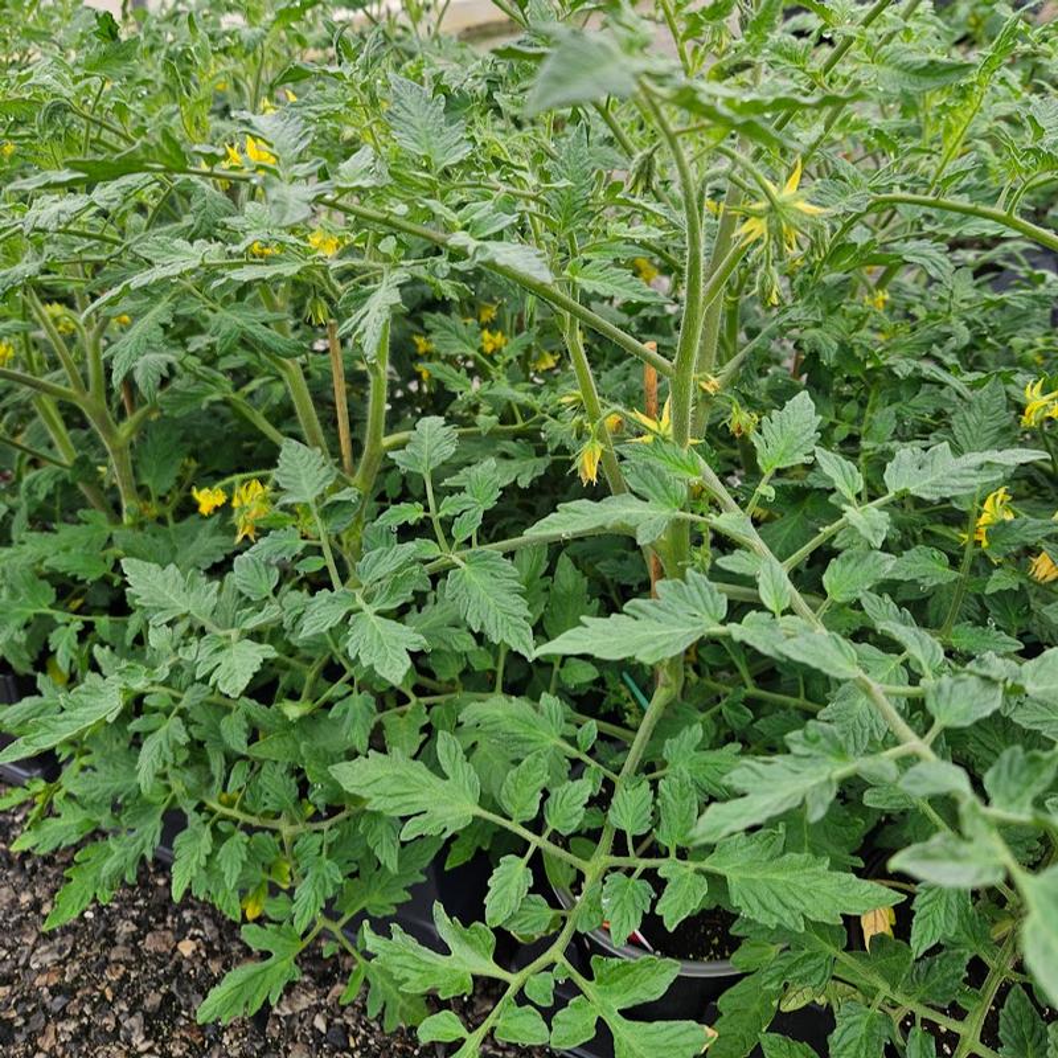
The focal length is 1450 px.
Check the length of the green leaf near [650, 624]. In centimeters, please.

11.0 centimeters

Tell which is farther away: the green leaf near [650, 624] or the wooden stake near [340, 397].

The wooden stake

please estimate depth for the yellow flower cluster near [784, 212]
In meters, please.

0.842 meters

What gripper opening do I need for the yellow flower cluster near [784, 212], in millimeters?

48 millimeters

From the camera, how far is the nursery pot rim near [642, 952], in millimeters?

1067 millimeters

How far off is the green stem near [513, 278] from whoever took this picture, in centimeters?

86.8 centimeters

